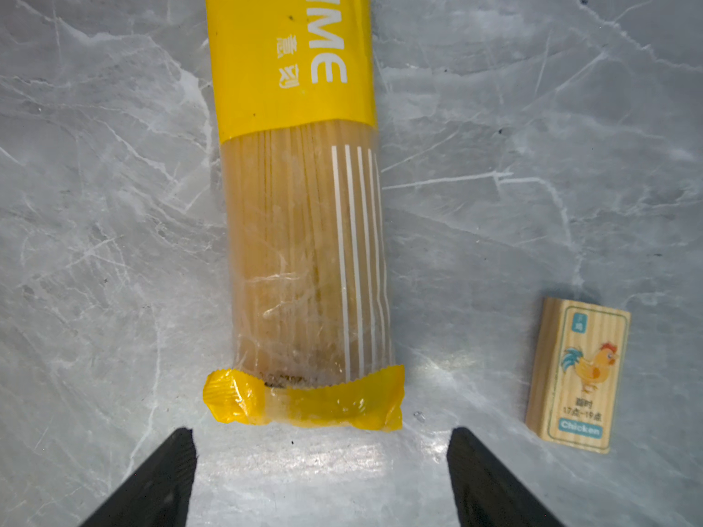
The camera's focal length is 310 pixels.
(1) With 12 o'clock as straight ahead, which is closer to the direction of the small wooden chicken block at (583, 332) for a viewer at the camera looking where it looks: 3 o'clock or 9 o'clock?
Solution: 3 o'clock.
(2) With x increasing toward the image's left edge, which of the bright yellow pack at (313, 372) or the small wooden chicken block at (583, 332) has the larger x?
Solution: The bright yellow pack.
